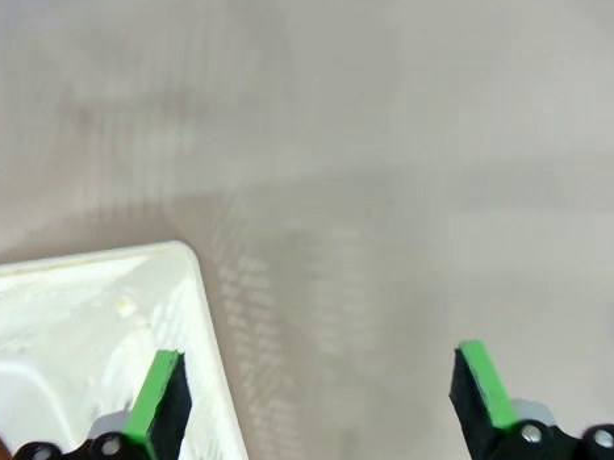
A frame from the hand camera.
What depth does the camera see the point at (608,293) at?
About 0.283 m.
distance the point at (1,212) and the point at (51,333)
About 0.202 m.
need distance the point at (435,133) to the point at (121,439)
About 0.236 m.
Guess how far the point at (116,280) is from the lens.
About 0.248 m.
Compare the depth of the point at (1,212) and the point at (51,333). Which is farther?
The point at (1,212).
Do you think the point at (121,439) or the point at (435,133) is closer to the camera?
The point at (121,439).
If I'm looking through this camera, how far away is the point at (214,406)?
About 0.306 m.
